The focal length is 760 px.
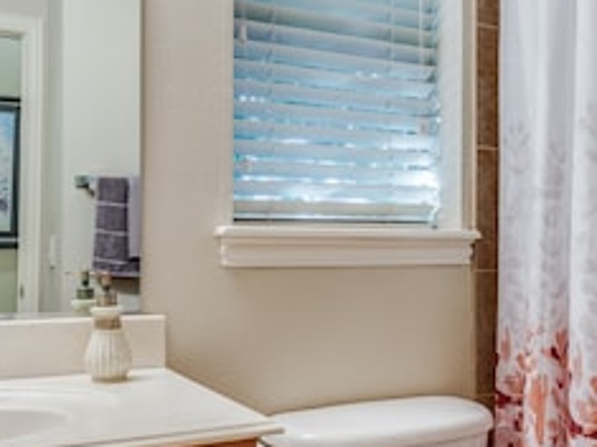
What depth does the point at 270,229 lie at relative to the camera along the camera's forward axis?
60.8 inches

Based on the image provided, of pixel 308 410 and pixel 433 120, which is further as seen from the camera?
pixel 433 120

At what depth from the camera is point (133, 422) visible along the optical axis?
1036mm

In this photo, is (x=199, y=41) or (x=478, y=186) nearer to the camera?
(x=199, y=41)

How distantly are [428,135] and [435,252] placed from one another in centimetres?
32

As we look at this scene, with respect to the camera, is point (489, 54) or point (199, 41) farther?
point (489, 54)

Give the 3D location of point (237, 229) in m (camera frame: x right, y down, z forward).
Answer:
(-0.12, 0.01, 1.52)

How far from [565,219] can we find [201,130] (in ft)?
2.63

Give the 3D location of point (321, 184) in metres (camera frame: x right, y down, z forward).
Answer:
(0.06, -0.09, 1.77)

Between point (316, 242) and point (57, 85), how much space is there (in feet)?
1.93

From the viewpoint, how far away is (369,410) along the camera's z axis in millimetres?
1546

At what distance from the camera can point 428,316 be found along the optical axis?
1.75 meters

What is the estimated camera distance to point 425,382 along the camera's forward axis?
174 cm

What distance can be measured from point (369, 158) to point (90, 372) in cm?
83

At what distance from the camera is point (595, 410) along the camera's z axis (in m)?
1.48

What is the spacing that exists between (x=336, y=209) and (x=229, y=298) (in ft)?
1.23

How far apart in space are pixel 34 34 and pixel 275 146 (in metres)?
0.54

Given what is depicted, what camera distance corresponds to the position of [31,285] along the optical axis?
1.42m

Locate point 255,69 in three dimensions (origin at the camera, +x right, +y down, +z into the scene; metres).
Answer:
(-0.09, -0.34, 1.71)

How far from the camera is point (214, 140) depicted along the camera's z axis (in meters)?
1.54

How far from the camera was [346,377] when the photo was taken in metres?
1.65
